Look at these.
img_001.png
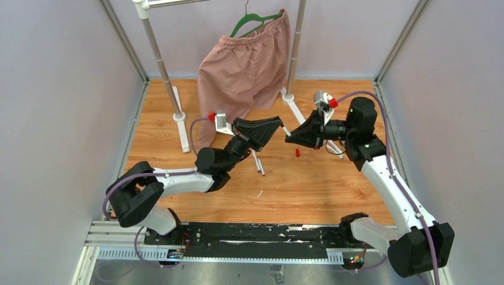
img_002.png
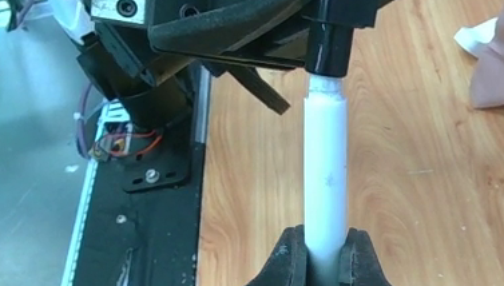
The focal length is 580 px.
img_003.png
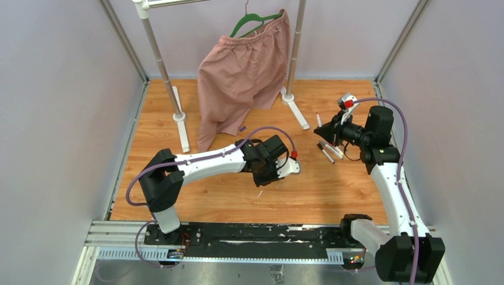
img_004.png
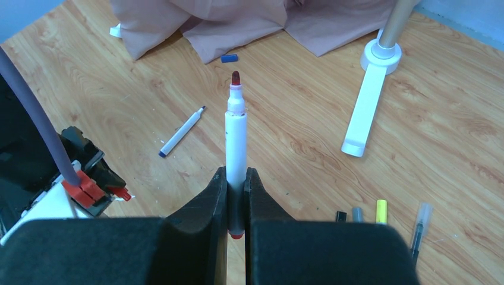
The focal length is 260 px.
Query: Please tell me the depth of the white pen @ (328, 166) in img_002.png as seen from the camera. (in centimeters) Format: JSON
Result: {"result_cm": 11.9}
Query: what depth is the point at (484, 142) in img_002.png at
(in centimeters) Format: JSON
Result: {"result_cm": 50.4}
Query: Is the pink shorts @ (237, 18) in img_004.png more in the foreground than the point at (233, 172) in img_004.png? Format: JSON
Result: {"result": false}
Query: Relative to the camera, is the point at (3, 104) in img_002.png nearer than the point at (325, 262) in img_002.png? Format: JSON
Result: {"result": false}
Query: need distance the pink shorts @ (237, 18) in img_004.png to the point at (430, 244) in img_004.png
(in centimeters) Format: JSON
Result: {"result_cm": 46.8}
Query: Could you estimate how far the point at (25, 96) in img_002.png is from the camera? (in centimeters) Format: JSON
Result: {"result_cm": 76.7}
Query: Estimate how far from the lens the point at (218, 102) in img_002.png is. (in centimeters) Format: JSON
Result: {"result_cm": 65.4}
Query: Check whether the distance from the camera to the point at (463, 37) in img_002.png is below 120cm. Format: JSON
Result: {"result": true}
